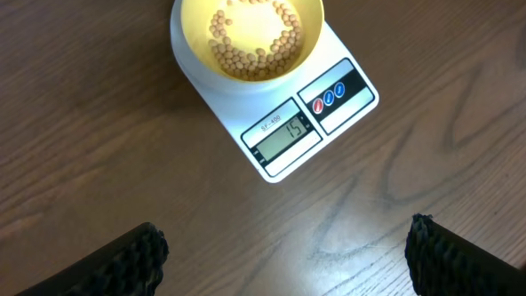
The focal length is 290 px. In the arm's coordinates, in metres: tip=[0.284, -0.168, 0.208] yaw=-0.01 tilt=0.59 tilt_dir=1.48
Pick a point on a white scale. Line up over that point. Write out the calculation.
White scale: pixel (285, 116)
Where the gripper would land: (273, 194)
Offset right in the picture ≈ 0.010 m
Offset up in the picture ≈ 0.080 m
Picture right, in the arm's axes = (cos(yaw), sin(yaw)) = (cos(-0.01), sin(-0.01)) = (1.000, -0.010)
Picture up, in the arm's axes = (-sin(yaw), cos(yaw)) = (0.010, 1.000)
Move = offset right × picture right + offset up × picture up = 0.010 × (1.000, -0.010) + 0.080 × (0.010, 1.000) = (0.011, 0.080) m
Target = tip + move = (0.284, -0.168) + (0.011, 0.080) = (0.295, -0.088) m
Distance to move = √(0.011² + 0.080²) = 0.081 m
Already lined up (within 0.02 m)? 0.081 ≥ 0.02, so no
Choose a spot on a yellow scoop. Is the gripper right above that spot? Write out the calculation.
Yellow scoop: pixel (258, 26)
Where the gripper would land: (273, 194)
Offset right in the picture ≈ -0.019 m
Offset up in the picture ≈ 0.165 m
Picture right, in the arm's axes = (cos(yaw), sin(yaw)) = (cos(-0.01), sin(-0.01)) = (1.000, -0.010)
Picture up, in the arm's axes = (-sin(yaw), cos(yaw)) = (0.010, 1.000)
Move = offset right × picture right + offset up × picture up = -0.019 × (1.000, -0.010) + 0.165 × (0.010, 1.000) = (-0.017, 0.165) m
Target = tip + move = (0.284, -0.168) + (-0.017, 0.165) = (0.267, -0.003) m
Distance to move = √((-0.017)² + 0.165²) = 0.166 m
Lined up (within 0.02 m)? 0.166 ≥ 0.02, so no
